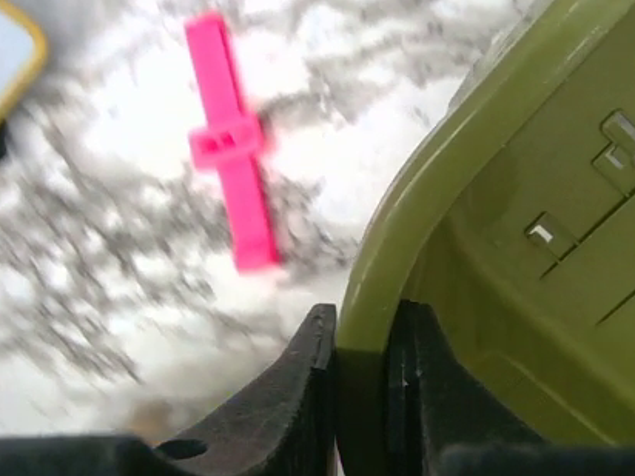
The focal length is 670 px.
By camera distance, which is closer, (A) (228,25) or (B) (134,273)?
(A) (228,25)

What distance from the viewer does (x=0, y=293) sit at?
1.772 ft

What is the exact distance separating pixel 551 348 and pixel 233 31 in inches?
11.65

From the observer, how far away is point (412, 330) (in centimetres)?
11.9

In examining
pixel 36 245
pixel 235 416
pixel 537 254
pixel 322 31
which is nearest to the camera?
pixel 235 416

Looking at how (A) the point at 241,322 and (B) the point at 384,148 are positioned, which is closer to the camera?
(B) the point at 384,148

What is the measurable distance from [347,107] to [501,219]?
208 mm

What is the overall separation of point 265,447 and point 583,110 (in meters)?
0.15

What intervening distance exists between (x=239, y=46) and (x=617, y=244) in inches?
11.22

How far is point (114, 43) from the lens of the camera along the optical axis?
0.46 m

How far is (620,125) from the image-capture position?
0.18m

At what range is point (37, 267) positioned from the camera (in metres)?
0.52

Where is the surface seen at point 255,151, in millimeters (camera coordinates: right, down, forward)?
(-36, -51, 405)

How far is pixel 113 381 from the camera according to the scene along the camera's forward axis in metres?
0.49

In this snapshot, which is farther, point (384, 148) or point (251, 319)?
point (251, 319)

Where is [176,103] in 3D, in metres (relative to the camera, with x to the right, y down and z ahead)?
(-0.089, -0.086, 0.443)

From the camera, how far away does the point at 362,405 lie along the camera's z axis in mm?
110

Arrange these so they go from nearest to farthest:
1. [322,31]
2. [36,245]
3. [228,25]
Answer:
1. [322,31]
2. [228,25]
3. [36,245]

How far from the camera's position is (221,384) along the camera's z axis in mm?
448

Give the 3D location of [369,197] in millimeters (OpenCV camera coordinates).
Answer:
(30, -23, 383)

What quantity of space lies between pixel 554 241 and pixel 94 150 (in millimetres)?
365

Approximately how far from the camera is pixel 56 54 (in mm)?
489

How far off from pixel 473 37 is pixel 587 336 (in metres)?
0.20
